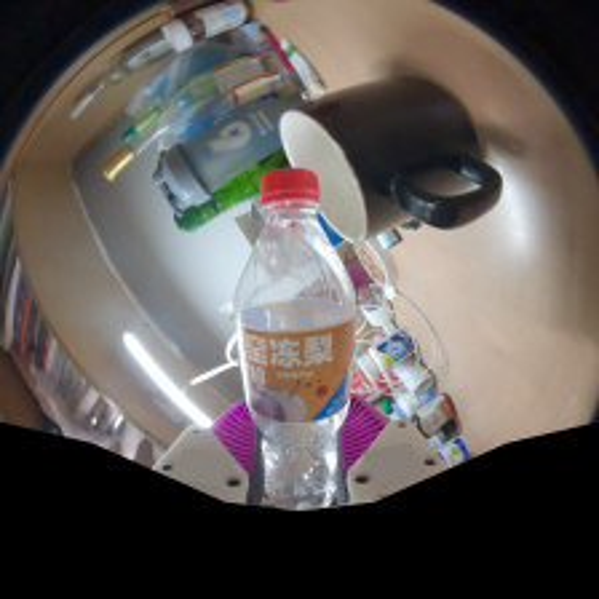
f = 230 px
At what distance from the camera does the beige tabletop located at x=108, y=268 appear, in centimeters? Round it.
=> About 41 cm.
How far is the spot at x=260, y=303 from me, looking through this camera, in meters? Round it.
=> About 0.08 m.
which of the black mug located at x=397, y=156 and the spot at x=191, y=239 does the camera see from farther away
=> The spot at x=191, y=239.
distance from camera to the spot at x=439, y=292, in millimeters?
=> About 241 mm.
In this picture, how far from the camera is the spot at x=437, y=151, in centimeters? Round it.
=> About 7 cm.
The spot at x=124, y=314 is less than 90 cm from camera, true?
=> Yes.
